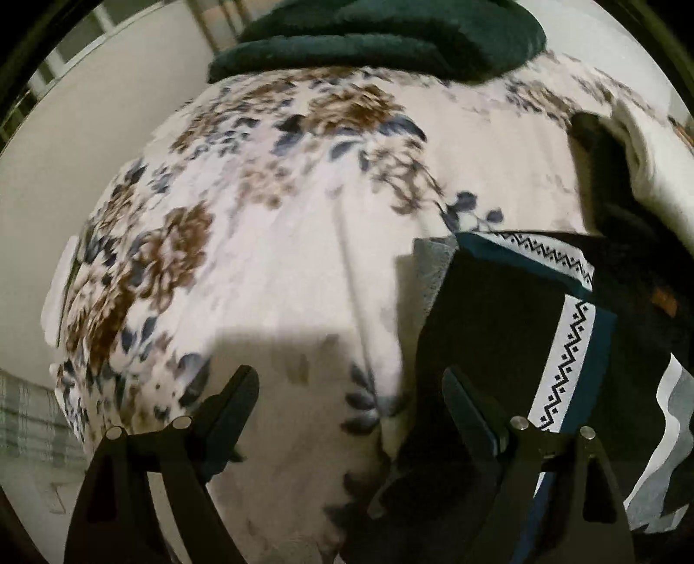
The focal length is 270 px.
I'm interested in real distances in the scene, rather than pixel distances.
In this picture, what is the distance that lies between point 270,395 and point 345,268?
10.9 cm

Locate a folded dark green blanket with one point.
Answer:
(381, 39)

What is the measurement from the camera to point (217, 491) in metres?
0.143

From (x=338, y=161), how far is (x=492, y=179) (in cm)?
16.0

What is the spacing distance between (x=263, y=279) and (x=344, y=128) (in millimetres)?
213

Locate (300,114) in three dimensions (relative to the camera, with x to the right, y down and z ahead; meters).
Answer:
(-0.068, -0.264, 0.326)

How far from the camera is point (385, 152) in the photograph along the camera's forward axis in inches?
9.98

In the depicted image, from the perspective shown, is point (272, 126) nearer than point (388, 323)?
No

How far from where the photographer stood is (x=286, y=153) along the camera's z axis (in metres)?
0.283

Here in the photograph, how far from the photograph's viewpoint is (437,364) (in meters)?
0.145

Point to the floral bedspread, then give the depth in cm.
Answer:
[277,269], 21.3 cm

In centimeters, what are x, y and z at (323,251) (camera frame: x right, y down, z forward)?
(-1.8, -3.3, 21.2)

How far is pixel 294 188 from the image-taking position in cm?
25.1

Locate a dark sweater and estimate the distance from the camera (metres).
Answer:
(499,312), 0.142 metres

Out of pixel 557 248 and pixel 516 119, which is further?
pixel 516 119

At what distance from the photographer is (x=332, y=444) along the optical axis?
0.149m

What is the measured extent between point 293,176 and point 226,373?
0.668 ft

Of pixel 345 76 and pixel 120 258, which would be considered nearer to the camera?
pixel 120 258

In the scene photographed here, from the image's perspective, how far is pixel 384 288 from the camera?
0.188 meters

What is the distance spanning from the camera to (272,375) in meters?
0.176
